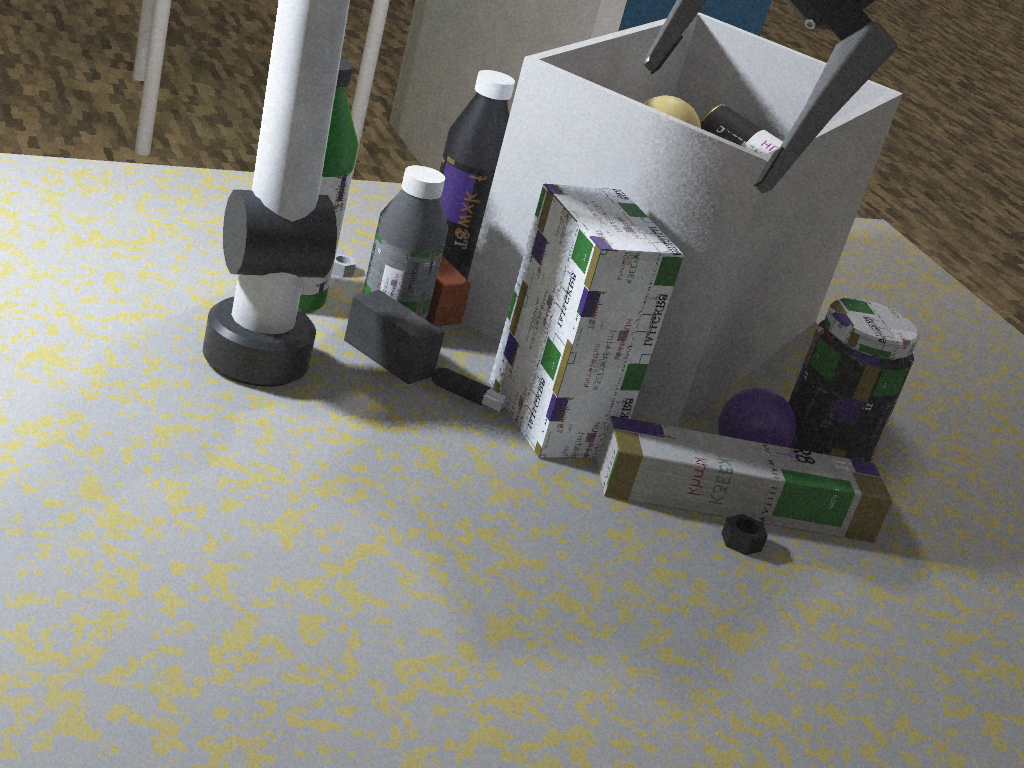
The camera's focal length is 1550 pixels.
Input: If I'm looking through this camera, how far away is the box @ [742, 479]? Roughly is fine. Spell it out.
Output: one hundred five centimetres
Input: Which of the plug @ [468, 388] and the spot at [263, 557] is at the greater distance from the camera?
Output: the plug @ [468, 388]
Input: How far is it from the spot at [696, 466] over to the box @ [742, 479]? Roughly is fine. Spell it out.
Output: three centimetres
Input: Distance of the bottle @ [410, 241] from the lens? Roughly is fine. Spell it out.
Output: one hundred thirteen centimetres
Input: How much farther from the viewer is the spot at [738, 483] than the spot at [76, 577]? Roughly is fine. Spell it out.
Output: twenty-one centimetres
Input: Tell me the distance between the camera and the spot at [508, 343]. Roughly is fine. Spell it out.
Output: one hundred twelve centimetres
